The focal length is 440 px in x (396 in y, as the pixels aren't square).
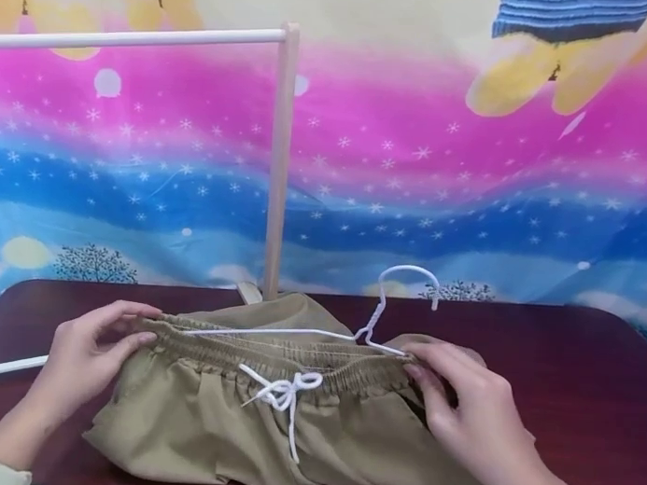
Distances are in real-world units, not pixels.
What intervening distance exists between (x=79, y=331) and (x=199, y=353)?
0.410 ft

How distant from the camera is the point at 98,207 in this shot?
601 millimetres

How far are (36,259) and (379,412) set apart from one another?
0.586 metres

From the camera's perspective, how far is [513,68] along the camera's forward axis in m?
0.499

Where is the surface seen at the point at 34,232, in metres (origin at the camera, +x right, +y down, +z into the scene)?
(-0.461, -0.015, 0.629)

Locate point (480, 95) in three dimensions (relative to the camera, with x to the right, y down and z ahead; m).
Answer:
(0.166, -0.178, 0.514)

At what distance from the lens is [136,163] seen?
22.33 inches

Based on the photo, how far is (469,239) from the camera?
74.4 cm

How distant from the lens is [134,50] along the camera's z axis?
496 mm

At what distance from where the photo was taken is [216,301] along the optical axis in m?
0.771

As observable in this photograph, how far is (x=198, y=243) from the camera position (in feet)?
2.226

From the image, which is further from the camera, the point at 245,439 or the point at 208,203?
the point at 208,203

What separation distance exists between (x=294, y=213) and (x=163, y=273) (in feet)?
0.830

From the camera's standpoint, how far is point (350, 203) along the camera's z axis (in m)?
0.613

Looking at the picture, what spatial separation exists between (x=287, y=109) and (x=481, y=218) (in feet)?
1.190

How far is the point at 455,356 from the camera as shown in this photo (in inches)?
16.06

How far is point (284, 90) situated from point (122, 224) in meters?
0.342

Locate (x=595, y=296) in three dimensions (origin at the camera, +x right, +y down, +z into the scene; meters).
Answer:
(0.420, 0.093, 0.815)

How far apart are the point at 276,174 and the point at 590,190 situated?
1.514ft

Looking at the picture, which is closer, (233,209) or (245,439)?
(245,439)
